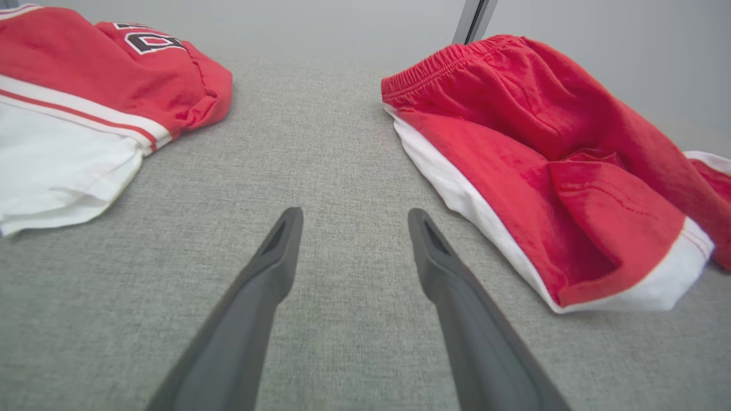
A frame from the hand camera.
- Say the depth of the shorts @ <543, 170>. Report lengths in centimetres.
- 17.8 centimetres
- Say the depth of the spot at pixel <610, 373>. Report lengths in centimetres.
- 13.2 centimetres
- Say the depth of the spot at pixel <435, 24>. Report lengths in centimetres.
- 60.0 centimetres
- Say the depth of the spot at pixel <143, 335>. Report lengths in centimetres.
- 11.2 centimetres
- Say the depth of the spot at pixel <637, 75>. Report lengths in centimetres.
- 66.7 centimetres
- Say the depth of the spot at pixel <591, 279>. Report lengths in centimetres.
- 13.9 centimetres
